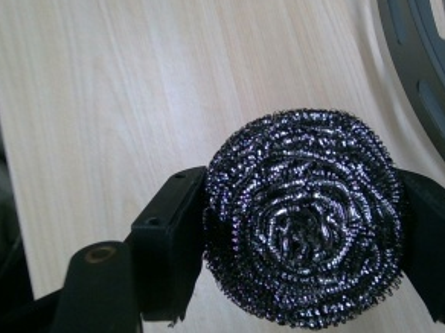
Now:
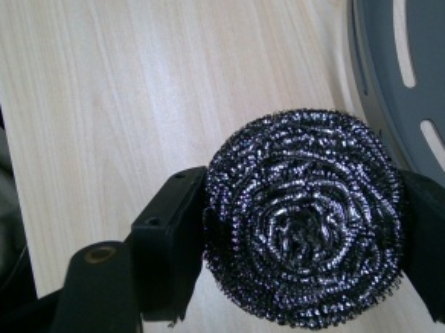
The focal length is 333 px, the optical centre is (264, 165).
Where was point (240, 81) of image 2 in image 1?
[257, 38]
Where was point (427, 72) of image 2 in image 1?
out of view
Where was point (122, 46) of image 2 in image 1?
[127, 3]
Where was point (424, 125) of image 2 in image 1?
out of view
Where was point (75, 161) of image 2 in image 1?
[75, 131]
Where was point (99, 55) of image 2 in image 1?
[101, 14]
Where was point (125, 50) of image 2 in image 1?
[130, 8]
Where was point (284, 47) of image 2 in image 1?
[305, 0]
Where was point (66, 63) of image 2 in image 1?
[64, 23]
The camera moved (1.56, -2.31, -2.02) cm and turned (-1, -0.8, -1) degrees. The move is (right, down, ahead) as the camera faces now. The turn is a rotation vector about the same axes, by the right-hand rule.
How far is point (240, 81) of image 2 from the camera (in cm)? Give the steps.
Same point in image 1: (257, 38)
Lens distortion: small
With the camera's turn undone = (257, 38) rotated by (1, 0.8, 1) degrees = (264, 31)
Disparity in y = 31 − 81 = -50 px
Pixels from centre = 31 − 165 = -134 px
Depth = (focal length × move down − pixels from centre × move ahead) ÷ disparity = (333 × (-2.31) − (-134) × (-2.02)) ÷ (-50) = (-769.23 − 270.68) ÷ (-50) = -1039.91 ÷ (-50) = 20.8 cm
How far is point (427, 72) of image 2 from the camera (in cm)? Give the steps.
Same point in image 1: out of view, so can't triangulate
Depth ≈ 19.4 cm
